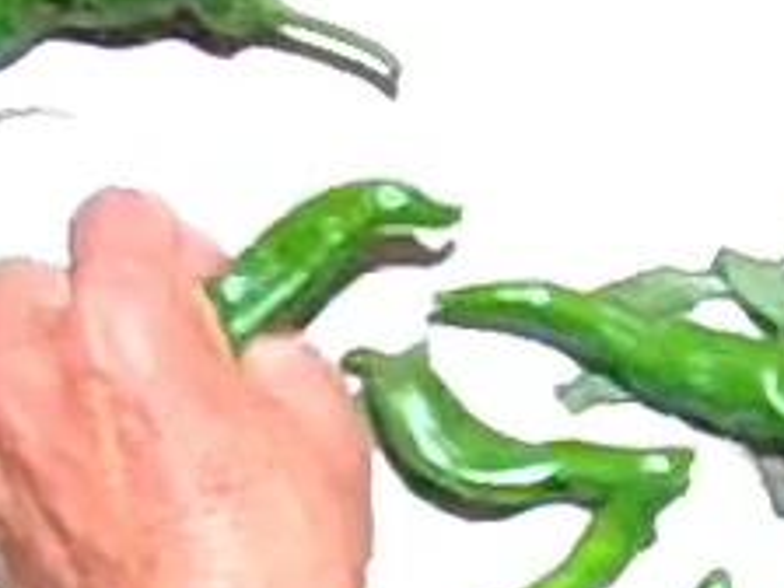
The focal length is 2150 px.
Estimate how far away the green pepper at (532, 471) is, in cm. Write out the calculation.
Edges: (342, 358), (684, 491)
Physical span ≈ 8.4 cm
Span in the image = √((684 - 342)² + (491 - 358)²) = 367 px
Depth = focal length × physical span / span in the image = 2150 × 8.4 / 367 = 49.2 cm
